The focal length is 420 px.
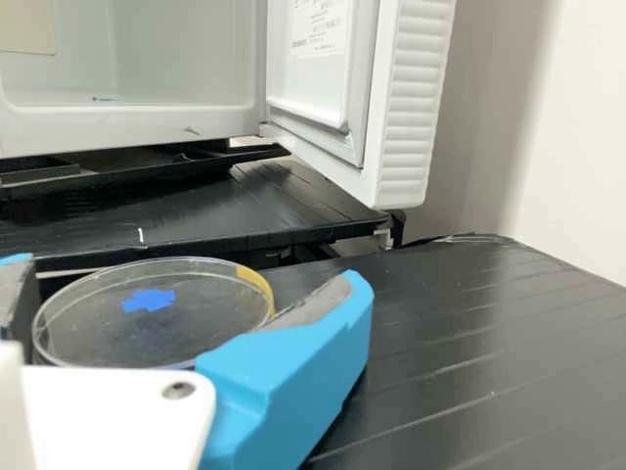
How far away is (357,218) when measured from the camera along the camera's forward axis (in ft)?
1.140

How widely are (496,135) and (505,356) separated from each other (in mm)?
208

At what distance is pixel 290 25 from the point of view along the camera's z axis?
412mm

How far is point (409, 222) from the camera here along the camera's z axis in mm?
443

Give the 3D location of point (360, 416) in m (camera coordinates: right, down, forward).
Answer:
(0.014, 0.060, 0.140)

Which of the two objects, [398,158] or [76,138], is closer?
[398,158]

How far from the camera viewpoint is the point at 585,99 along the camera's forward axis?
0.262m

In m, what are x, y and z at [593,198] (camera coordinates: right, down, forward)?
(0.167, -0.022, 0.262)

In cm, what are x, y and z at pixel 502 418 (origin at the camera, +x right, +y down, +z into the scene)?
(6.1, 6.1, 14.3)

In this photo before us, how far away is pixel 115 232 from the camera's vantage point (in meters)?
0.300

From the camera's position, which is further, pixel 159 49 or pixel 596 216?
pixel 159 49

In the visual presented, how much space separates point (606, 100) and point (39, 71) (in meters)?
0.667

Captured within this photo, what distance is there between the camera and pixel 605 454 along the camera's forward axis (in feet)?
0.427

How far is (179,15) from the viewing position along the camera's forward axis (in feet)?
1.882

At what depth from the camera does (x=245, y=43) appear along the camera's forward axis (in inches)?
20.44

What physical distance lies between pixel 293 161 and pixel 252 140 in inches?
2.36

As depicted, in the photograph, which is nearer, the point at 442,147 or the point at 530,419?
the point at 530,419

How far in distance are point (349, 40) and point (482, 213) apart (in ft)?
0.589

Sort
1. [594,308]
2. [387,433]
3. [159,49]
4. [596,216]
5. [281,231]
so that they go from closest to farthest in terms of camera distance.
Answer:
[387,433] < [594,308] < [596,216] < [281,231] < [159,49]

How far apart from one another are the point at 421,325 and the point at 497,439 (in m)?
0.063

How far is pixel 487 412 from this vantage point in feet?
0.475

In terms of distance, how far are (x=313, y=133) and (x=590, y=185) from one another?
0.652 ft

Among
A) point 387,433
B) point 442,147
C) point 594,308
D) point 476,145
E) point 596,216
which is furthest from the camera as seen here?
point 442,147
